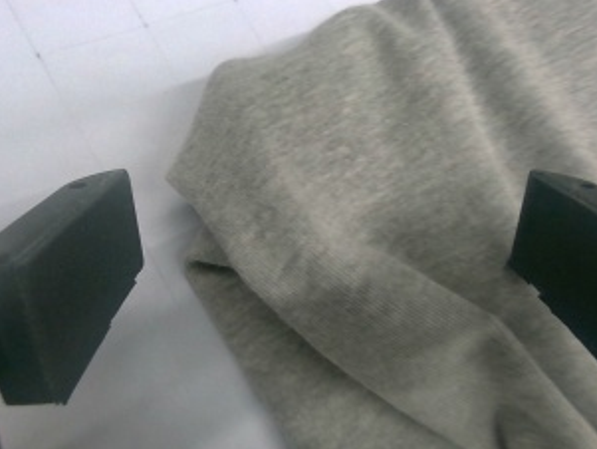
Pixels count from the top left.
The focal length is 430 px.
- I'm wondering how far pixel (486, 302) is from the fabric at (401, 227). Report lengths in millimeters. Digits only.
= 25
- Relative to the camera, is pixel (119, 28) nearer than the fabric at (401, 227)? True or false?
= false
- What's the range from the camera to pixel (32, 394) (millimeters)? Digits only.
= 64
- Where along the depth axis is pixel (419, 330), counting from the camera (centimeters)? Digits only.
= 9.2
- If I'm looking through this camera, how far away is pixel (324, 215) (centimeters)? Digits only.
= 9.5
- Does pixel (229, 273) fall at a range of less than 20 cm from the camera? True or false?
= true
